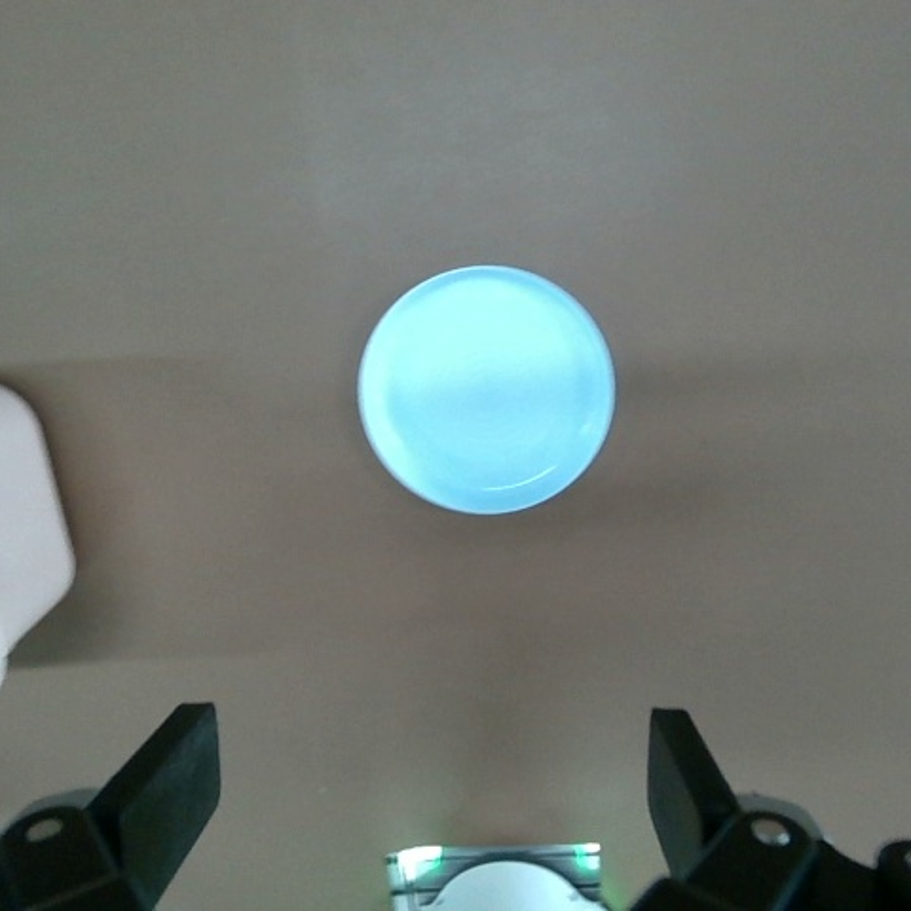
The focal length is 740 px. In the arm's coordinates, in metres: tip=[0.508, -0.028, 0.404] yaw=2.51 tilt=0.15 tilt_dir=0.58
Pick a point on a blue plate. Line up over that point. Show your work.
Blue plate: pixel (486, 388)
Going straight down, the gripper lands at: (499, 400)
Gap right in the picture ≈ -0.010 m
Gap up in the picture ≈ 0.010 m
Picture right, in the arm's axes = (cos(yaw), sin(yaw)) = (cos(2.51), sin(2.51)) = (-0.807, 0.590)
Picture up, in the arm's axes = (-sin(yaw), cos(yaw)) = (-0.590, -0.807)
Move = gap right × picture right + gap up × picture up = -0.010 × (-0.807, 0.590) + 0.010 × (-0.590, -0.807) = (0.002, -0.014) m
New position = tip + move = (0.508, -0.028) + (0.002, -0.014) = (0.510, -0.042) m
Distance to move = √(0.002² + (-0.014)²) = 0.014 m
Lined up before the move (within 0.02 m)? 0.014 < 0.02, so yes
